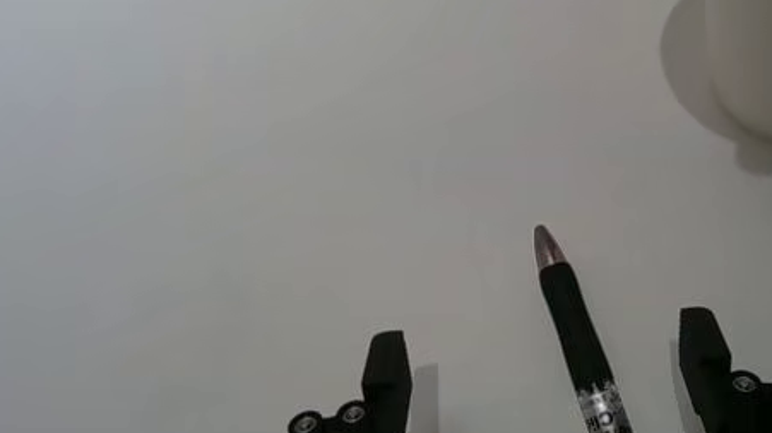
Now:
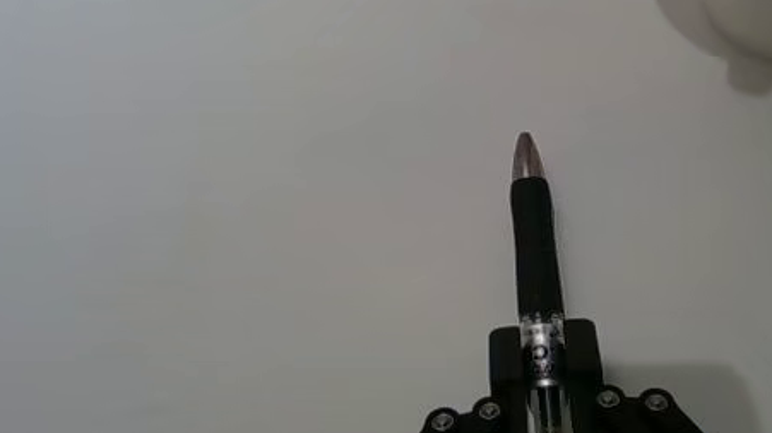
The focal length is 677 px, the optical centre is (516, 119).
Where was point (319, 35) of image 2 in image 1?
[356, 110]
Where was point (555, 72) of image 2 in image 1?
[577, 151]
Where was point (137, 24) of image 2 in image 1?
[186, 97]
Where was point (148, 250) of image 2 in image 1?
[194, 313]
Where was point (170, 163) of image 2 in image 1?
[216, 229]
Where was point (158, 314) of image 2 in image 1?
[203, 374]
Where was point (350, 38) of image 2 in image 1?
[385, 114]
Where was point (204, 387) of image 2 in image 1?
out of view
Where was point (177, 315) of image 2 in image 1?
[221, 376]
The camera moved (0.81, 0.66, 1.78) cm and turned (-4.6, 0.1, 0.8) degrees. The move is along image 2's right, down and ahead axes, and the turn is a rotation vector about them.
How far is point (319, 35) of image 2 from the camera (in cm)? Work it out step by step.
Same point in image 1: (356, 110)
Lens distortion: small
Without the rotation = (356, 110) rotated by (4.6, -0.1, -0.8) degrees = (354, 58)
Shift in x = 354 − 319 = 35 px
Pixels from centre = 354 − 516 = -162 px
Depth = (focal length × move right − pixels from centre × move ahead) / shift = (677 × 0.81 − (-162) × 1.78) / 35 = (548.37 − (-288.36)) / 35 = 836.73 / 35 = 23.9 cm
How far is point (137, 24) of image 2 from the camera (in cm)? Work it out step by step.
Same point in image 1: (186, 97)
Lens distortion: small
Without the rotation = (186, 97) rotated by (4.6, -0.1, -0.8) degrees = (182, 47)
Shift in x = 182 − 137 = 45 px
Pixels from centre = 182 − 516 = -334 px
Depth = (focal length × move right − pixels from centre × move ahead) / shift = (677 × 0.81 − (-334) × 1.78) / 45 = (548.37 − (-594.52)) / 45 = 1142.89 / 45 = 25.4 cm
